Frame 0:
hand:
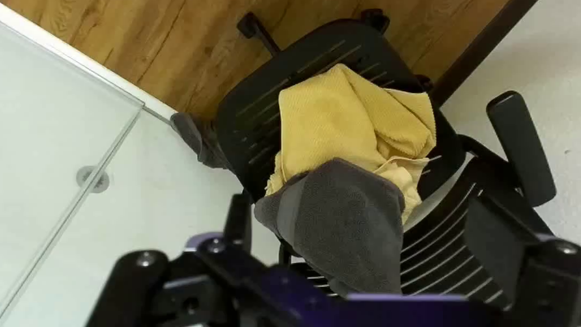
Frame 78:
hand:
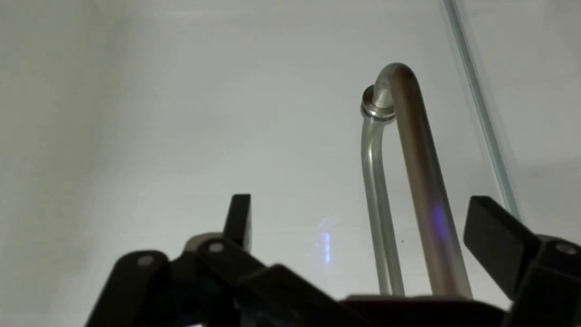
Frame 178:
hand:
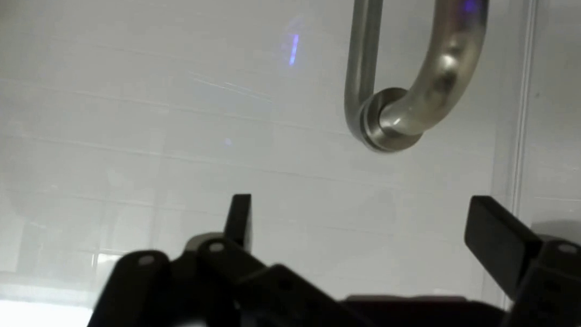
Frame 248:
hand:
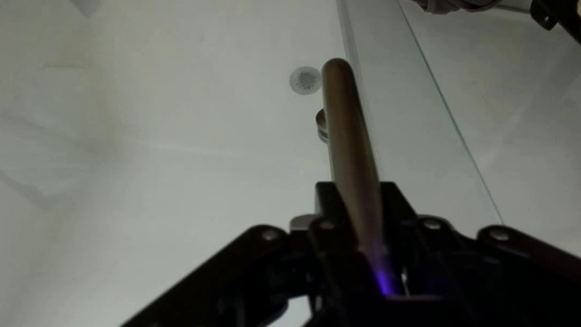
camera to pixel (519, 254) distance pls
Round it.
0.11 m from the camera.
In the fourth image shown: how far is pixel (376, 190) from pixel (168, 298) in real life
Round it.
About 0.09 m.
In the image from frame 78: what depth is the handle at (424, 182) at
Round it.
It's 0.22 m away.
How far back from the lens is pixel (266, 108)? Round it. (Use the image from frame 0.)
The depth is 0.85 m.
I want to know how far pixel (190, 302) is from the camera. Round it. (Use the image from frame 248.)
It's 0.09 m away.
